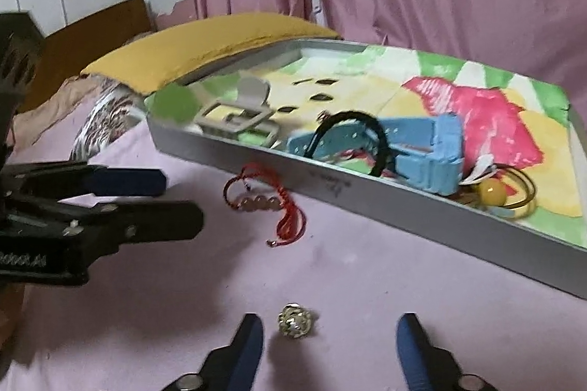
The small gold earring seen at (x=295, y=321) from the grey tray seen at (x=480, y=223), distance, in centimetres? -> Approximately 9.4 centimetres.
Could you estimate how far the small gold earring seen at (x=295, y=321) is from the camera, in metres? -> Roughly 0.132 metres from the viewpoint.
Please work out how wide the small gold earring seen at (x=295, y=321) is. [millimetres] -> Probably around 16 millimetres.
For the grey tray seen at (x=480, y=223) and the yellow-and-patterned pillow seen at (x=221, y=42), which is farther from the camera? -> The yellow-and-patterned pillow lies farther out.
